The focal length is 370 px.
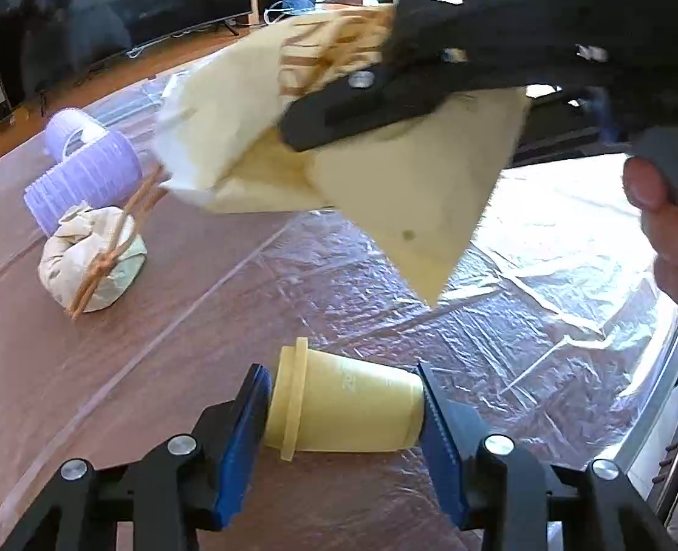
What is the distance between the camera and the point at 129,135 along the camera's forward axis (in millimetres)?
244

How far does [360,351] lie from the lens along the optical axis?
13.5 centimetres

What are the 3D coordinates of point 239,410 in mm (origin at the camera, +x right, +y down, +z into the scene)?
(-25, 33, 86)

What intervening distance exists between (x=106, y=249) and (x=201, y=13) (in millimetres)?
1791

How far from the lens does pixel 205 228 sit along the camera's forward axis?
175mm

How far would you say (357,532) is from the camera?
0.308ft

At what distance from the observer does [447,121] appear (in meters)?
0.094

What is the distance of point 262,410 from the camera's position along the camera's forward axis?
0.314ft

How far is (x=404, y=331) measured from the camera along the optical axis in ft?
0.460

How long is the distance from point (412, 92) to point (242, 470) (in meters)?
0.102

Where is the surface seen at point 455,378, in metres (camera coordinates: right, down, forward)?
(0.042, 0.037, 0.128)

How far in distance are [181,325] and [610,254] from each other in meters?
0.222

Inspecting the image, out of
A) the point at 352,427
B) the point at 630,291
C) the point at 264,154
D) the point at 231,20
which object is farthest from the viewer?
the point at 231,20

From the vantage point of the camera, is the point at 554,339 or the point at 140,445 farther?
the point at 554,339

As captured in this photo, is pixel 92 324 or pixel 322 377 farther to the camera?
pixel 92 324

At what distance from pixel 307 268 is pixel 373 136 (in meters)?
0.072

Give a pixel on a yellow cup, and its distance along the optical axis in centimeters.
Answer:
[347, 406], 9.3 centimeters

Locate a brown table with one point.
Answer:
[6,376]

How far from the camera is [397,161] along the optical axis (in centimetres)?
10.2
